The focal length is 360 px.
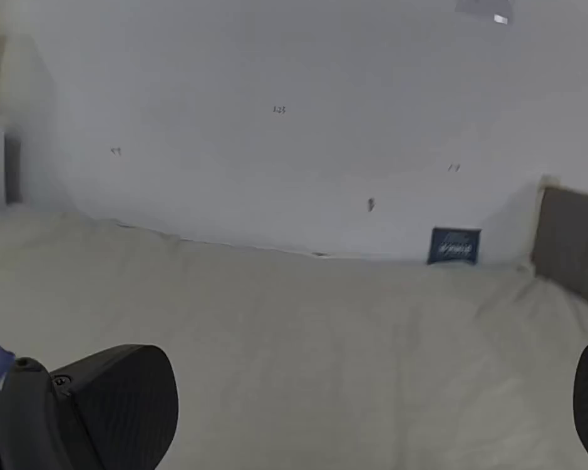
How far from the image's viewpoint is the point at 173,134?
4.019 ft

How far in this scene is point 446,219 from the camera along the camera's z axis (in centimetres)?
114.2

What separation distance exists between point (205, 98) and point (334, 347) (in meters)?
0.942

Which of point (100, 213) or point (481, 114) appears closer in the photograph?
point (481, 114)

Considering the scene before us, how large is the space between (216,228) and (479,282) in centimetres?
88.9

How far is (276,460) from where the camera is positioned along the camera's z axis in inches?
15.53

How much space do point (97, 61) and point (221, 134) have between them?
25.74 inches

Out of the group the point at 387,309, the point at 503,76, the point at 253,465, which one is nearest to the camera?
the point at 253,465

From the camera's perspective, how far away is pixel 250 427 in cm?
44.8

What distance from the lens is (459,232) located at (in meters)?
1.145

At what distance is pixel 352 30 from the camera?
1035 mm

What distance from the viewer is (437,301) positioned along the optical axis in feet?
2.666

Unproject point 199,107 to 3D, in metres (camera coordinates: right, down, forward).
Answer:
(-0.348, -0.430, 1.185)

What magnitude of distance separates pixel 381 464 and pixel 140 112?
1300mm

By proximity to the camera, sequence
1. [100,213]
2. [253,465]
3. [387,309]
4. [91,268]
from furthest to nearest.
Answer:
[100,213]
[91,268]
[387,309]
[253,465]

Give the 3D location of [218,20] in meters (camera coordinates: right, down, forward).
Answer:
(-0.303, -0.732, 1.098)

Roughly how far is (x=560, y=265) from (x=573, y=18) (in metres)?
0.956

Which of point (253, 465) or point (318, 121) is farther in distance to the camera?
point (318, 121)

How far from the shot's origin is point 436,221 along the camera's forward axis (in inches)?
45.24

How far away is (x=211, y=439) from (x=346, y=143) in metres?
0.954

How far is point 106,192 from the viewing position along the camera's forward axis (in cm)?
132.9

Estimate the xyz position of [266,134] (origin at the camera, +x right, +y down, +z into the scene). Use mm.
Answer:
(-100, -331, 1169)

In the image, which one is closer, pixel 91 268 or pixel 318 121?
pixel 91 268
